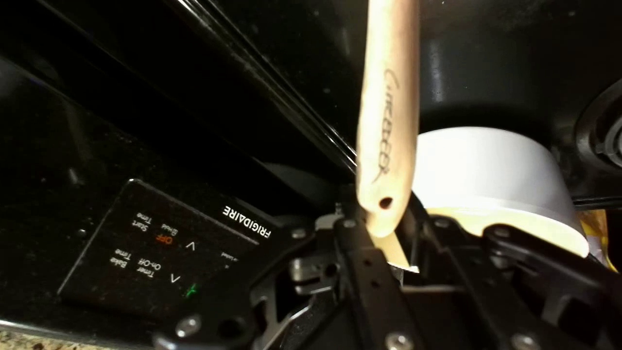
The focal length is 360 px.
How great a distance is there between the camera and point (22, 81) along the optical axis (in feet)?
0.701

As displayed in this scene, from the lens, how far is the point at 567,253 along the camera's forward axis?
111mm

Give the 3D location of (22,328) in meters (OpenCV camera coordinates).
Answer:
(-0.182, 0.096, 0.223)

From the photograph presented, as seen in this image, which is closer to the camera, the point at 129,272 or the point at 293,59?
the point at 129,272

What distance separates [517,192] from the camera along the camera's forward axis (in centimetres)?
33.9

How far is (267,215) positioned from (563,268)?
0.936 feet

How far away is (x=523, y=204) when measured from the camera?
32.9 centimetres

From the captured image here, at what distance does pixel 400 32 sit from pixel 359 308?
10.4 cm

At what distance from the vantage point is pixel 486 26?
1.001 feet

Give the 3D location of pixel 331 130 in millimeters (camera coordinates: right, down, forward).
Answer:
(24, -59, 467)

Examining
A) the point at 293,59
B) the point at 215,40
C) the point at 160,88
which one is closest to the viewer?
the point at 160,88

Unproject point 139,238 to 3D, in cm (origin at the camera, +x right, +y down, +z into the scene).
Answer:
(-13.2, 4.8, 27.0)

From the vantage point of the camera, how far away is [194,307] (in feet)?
0.287

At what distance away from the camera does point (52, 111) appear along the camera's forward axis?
0.225 meters

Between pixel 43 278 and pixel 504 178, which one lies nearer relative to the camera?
pixel 43 278

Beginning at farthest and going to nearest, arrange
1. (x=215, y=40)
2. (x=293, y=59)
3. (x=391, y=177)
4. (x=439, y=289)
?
1. (x=293, y=59)
2. (x=215, y=40)
3. (x=391, y=177)
4. (x=439, y=289)

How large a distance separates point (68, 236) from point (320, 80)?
0.274m

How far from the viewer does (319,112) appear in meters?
0.442

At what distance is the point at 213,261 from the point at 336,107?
0.226 m

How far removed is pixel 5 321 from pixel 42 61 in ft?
0.534

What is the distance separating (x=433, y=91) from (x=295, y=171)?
0.182 m

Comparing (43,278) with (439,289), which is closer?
(439,289)

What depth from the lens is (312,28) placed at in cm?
33.6
